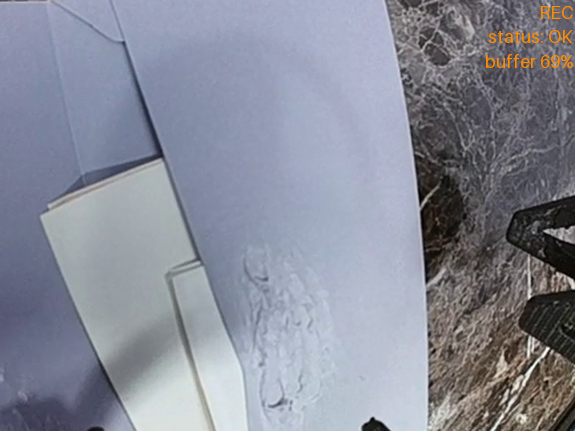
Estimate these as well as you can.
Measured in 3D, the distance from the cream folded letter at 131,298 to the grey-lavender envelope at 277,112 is 66 mm.
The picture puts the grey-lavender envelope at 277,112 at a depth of 129 mm.
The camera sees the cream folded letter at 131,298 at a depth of 111 mm.
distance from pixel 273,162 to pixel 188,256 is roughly 36 mm
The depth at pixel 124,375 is 112 mm.
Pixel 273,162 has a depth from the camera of 130 mm.
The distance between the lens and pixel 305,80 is 134 mm.
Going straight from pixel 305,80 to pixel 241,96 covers 23 mm.
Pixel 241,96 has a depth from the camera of 123 mm.
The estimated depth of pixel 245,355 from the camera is 132 mm.
